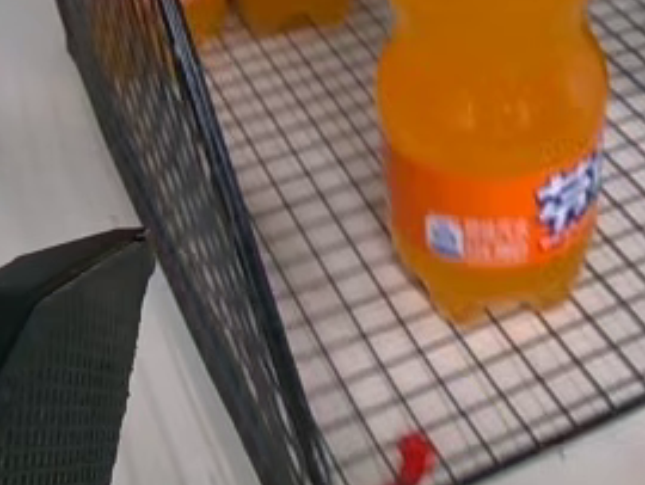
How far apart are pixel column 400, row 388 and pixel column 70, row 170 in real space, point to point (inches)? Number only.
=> 6.0
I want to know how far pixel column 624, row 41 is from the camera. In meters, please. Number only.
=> 0.381
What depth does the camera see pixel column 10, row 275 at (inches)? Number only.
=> 3.3
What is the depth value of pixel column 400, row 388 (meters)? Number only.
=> 0.272
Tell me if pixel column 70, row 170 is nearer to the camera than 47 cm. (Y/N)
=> Y
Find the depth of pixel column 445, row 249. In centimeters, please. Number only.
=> 27.2
